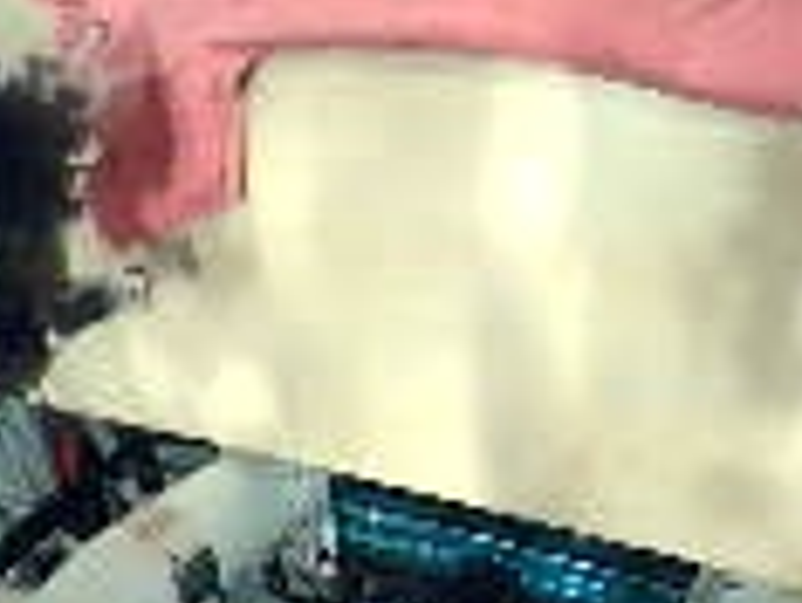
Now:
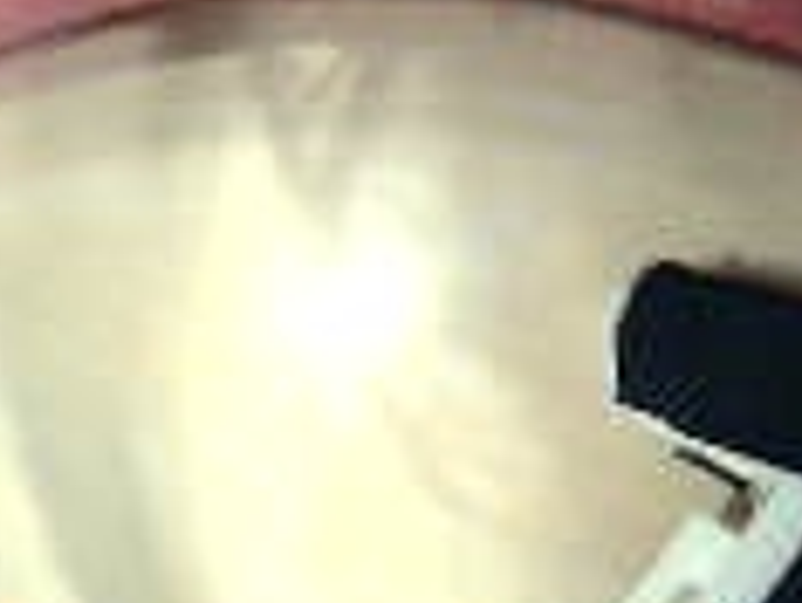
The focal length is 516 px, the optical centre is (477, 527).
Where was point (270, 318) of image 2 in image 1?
[631, 244]
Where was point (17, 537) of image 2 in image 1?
[431, 373]
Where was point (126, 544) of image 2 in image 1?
[534, 349]
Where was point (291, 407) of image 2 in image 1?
[637, 272]
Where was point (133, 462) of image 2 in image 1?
[553, 305]
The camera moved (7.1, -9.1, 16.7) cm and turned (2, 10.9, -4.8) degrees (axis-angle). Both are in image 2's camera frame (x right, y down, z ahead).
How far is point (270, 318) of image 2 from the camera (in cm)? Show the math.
In image 1: (631, 244)
Lens distortion: too large to triangulate
Depth ≈ 7.1 cm
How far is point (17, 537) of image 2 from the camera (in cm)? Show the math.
In image 1: (431, 373)
Lens distortion: too large to triangulate
Depth ≈ 13.3 cm
